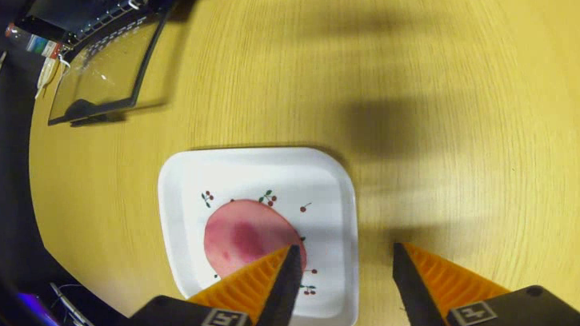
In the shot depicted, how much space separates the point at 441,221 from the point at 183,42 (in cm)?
30.0

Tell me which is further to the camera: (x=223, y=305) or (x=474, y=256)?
(x=474, y=256)

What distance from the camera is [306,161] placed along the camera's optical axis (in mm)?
173

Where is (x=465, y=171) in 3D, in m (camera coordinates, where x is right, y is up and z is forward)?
(0.110, -0.009, 0.137)

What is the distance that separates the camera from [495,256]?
0.409 feet

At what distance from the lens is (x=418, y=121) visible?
149 mm

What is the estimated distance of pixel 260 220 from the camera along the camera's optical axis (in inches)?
7.16

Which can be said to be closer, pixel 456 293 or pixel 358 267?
pixel 456 293

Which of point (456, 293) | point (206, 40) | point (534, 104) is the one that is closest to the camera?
point (456, 293)

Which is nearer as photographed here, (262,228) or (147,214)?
(262,228)

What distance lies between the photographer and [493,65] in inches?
5.03

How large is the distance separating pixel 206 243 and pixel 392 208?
15.0 cm

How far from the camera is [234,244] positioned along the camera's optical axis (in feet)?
0.608

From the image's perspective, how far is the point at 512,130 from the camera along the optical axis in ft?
0.407

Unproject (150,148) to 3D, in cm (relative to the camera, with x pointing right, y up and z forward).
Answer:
(-14.6, 1.3, 23.6)

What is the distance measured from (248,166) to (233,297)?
11.3 cm

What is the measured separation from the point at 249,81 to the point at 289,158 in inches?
3.12

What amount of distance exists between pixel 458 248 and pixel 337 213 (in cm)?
8.8

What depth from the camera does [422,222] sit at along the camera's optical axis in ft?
0.480

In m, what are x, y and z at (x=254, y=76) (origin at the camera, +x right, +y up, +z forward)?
(-0.030, 0.077, 0.193)

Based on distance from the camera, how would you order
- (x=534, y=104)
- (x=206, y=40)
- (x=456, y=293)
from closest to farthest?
1. (x=456, y=293)
2. (x=534, y=104)
3. (x=206, y=40)

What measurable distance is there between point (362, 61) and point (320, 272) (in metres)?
0.176

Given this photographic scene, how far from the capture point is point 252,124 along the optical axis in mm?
191
